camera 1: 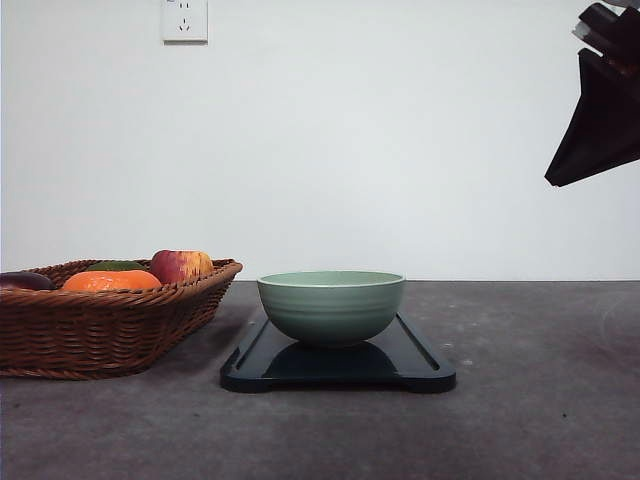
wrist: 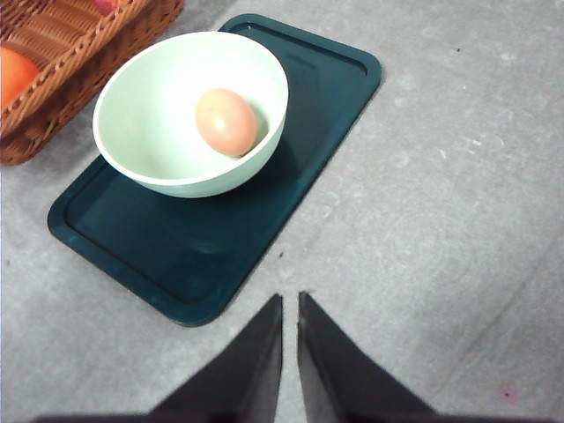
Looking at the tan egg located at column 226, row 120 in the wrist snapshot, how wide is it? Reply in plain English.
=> The physical width of the tan egg located at column 226, row 120 in the wrist snapshot comes out to 45 mm.
